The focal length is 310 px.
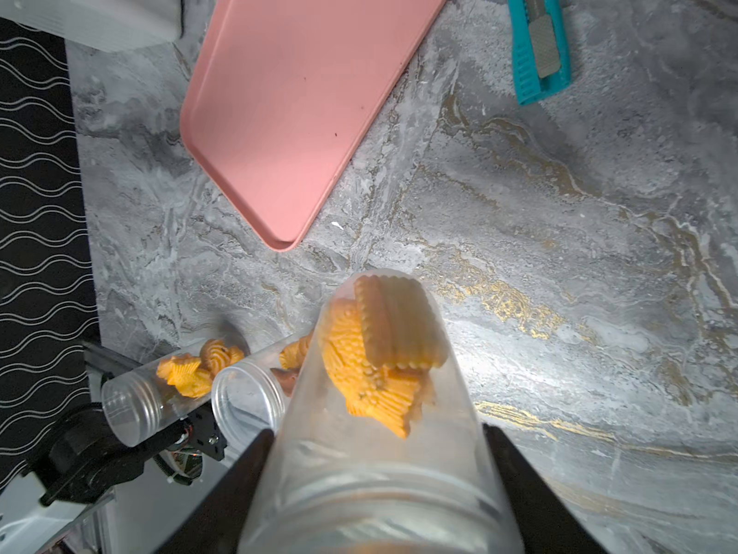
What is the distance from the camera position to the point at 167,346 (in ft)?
1.621

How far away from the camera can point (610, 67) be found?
19.3cm

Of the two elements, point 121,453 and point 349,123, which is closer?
point 349,123

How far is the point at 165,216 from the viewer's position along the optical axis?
445mm

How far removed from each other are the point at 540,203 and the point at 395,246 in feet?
0.399

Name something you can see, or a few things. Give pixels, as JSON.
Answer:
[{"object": "clear jar", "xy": [373, 408]}, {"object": "cookies", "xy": [379, 354]}]

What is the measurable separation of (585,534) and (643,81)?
24.4cm

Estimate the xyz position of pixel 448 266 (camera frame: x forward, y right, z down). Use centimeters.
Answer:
(26.3, 6.9, -0.9)

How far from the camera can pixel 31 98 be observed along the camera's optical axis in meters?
0.526

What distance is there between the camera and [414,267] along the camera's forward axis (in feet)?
0.913

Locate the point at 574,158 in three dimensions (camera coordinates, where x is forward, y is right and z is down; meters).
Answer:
(0.209, 0.144, -0.078)

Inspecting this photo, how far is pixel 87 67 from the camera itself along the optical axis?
1.584 feet

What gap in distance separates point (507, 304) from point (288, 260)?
0.229m

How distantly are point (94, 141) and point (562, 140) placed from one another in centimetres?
65.2

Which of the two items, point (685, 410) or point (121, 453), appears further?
point (121, 453)

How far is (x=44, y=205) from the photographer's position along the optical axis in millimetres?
558

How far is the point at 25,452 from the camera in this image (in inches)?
22.83

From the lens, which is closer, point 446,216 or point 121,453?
point 446,216
